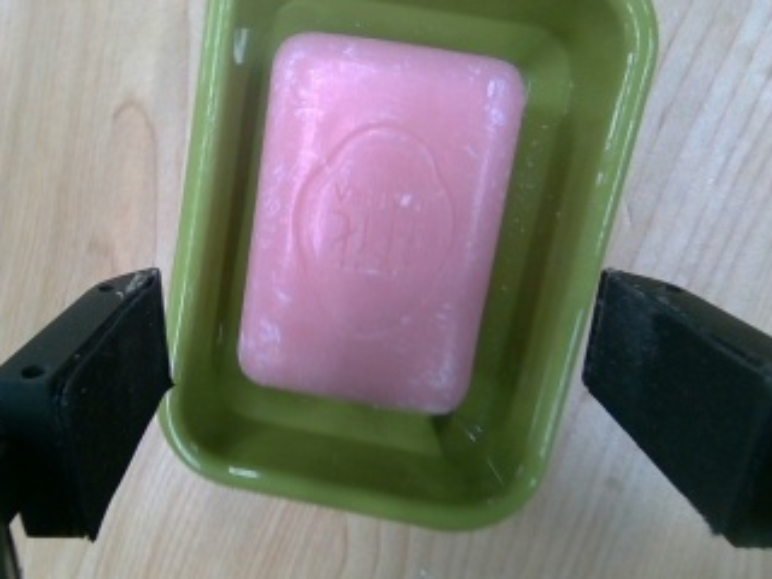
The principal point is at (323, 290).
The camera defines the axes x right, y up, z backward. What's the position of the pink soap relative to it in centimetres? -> (1.3, 3.4, -10.0)
